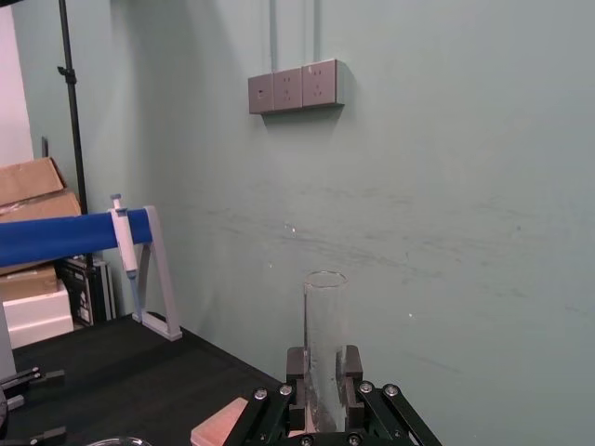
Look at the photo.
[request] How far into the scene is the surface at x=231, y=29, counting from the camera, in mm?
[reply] 971 millimeters
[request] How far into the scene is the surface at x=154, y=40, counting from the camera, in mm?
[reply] 1217 millimeters
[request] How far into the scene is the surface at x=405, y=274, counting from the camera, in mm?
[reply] 745 millimeters
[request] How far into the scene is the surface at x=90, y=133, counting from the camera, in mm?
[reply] 1659 millimeters
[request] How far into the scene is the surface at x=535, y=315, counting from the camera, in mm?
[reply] 603 millimeters
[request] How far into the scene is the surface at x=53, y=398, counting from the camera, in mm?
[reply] 576 millimeters
